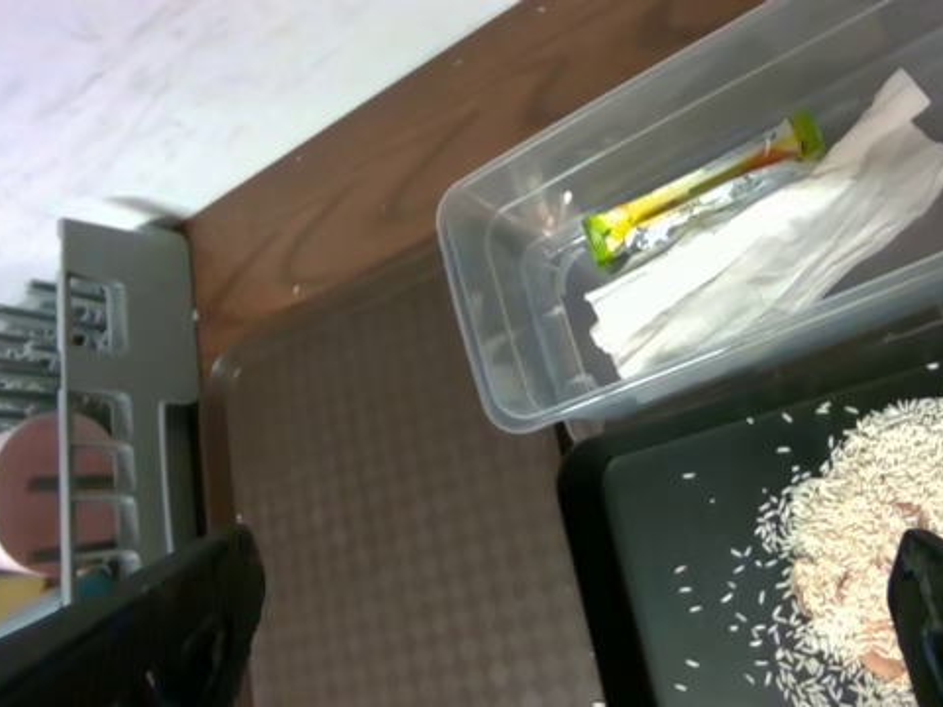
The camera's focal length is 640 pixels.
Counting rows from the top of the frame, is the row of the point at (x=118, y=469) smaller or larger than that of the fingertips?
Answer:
smaller
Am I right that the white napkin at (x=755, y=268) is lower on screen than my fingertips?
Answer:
no
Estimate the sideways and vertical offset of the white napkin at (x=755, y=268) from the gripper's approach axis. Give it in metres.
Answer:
0.098 meters right; 0.030 meters down
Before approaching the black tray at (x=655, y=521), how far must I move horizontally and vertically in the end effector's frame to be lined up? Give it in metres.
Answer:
0.047 meters right; 0.161 meters down
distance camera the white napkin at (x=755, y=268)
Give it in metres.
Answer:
approximately 0.340 meters
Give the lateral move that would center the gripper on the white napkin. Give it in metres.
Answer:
0.098 meters right
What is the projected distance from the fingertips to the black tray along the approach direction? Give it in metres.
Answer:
approximately 0.210 meters
